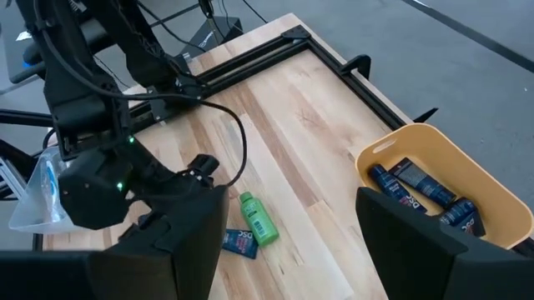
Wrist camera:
For the dark navy tube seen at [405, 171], the stationary target, which direction must the small green bottle be moved horizontally in the image?

right

Compared with the yellow bin seen at [418, 142], is the small green bottle on the right or the left in the picture?

left

Compared with the yellow bin seen at [418, 142], is the small green bottle down or up in the picture?

down

